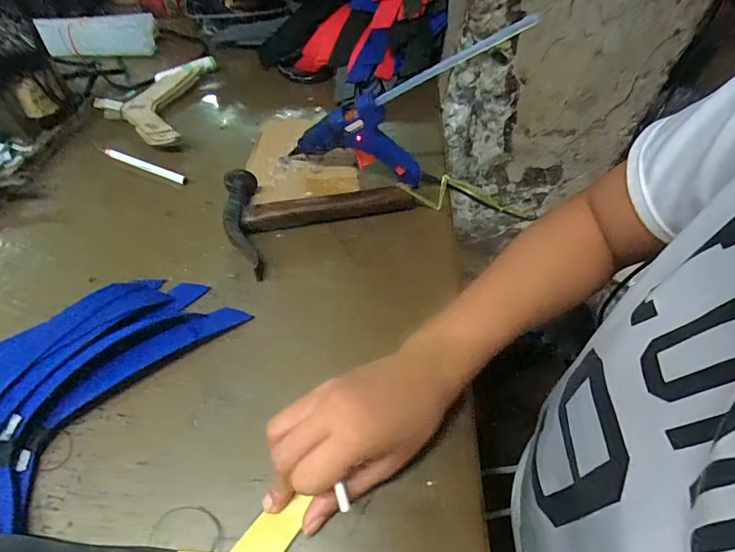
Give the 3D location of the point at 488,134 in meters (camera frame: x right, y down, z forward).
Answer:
(0.147, -0.171, 0.516)

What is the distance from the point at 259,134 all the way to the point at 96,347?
31.4cm

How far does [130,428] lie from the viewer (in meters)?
0.30

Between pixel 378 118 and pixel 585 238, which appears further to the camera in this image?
pixel 378 118

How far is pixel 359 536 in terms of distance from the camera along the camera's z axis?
0.26 meters

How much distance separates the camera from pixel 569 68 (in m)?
0.42

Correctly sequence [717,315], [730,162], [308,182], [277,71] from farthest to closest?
[277,71] > [308,182] > [730,162] > [717,315]

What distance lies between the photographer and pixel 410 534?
0.26 metres

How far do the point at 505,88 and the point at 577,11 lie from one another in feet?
0.29

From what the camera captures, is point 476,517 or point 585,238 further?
point 585,238

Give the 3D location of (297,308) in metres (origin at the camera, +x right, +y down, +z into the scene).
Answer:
(-0.060, 0.028, 0.367)

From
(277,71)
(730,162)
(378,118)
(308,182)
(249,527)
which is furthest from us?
(277,71)

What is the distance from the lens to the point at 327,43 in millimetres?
654

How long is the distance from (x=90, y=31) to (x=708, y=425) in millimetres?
830

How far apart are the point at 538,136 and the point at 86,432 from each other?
509 mm

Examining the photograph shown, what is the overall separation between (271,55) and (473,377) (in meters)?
0.58

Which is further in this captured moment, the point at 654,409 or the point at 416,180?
the point at 416,180

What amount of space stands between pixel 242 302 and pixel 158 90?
0.37 metres

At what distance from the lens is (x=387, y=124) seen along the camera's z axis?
54.0 centimetres

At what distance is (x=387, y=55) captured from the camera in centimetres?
56.9

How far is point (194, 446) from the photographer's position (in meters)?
0.29

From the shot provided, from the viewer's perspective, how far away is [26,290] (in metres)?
0.38

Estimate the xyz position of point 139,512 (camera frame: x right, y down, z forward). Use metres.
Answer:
(-0.142, 0.148, 0.267)
